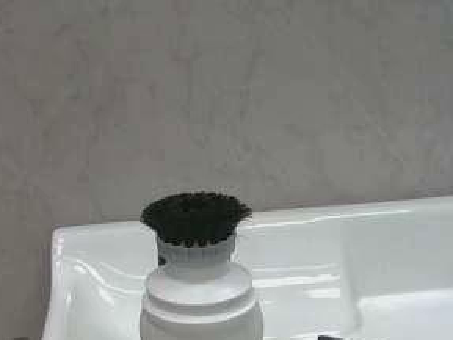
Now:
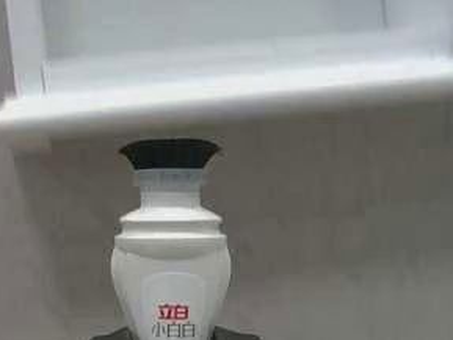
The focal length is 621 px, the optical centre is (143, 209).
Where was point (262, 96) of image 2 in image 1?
out of view
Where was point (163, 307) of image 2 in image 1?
moved
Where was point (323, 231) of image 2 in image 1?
out of view
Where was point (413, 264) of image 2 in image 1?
out of view
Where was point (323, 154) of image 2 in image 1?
out of view
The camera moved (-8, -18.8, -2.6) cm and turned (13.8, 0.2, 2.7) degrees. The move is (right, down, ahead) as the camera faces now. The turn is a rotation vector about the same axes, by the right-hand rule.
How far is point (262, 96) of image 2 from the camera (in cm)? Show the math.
Match in image 1: out of view, so can't triangulate
Depth ~ 36.5 cm
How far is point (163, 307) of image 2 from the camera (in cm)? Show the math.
Match in image 1: it moved, so can't triangulate
Depth ~ 21.4 cm
